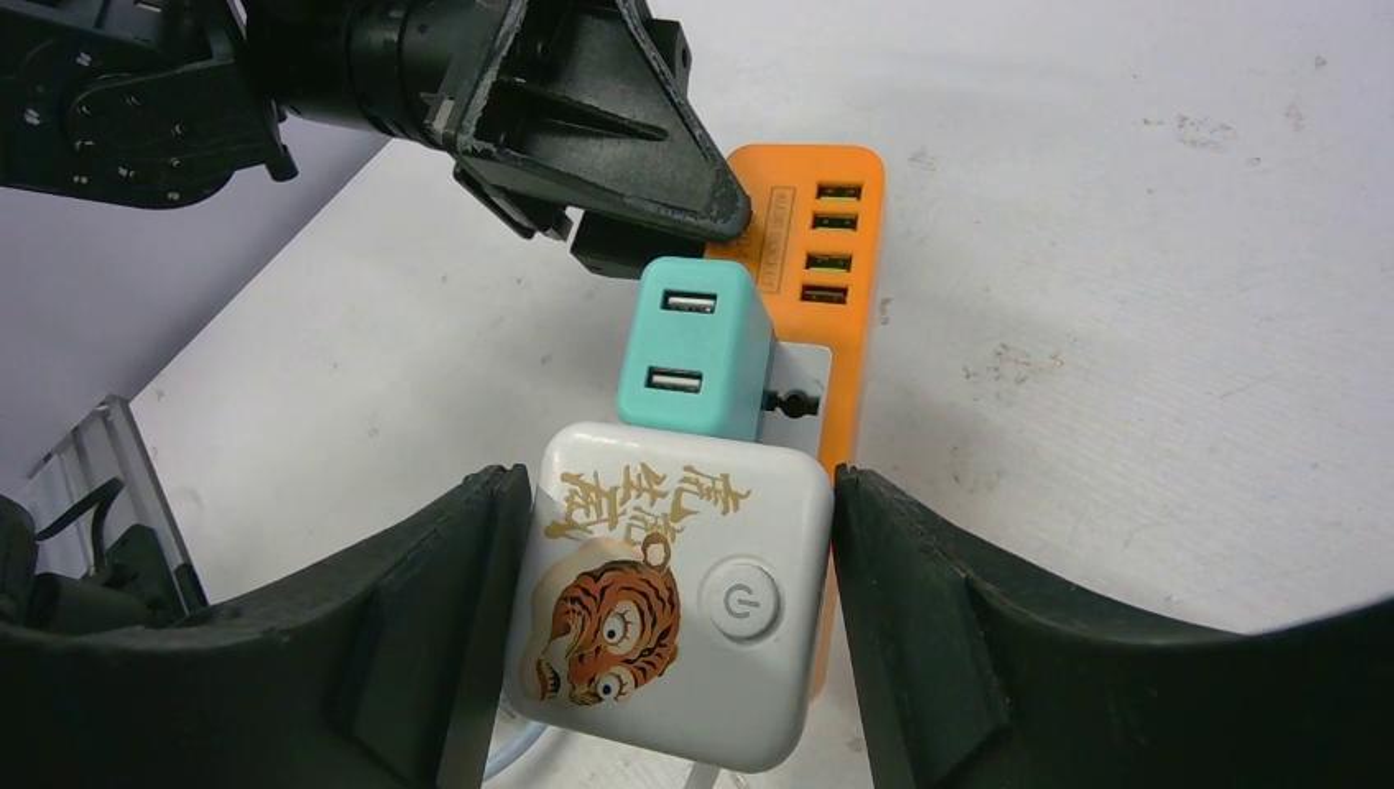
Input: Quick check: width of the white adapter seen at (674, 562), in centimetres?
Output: 5.4
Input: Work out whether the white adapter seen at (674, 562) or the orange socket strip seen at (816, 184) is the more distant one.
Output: orange socket strip
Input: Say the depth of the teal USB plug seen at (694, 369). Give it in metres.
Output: 0.153
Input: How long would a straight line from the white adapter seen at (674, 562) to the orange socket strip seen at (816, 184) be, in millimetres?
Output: 125
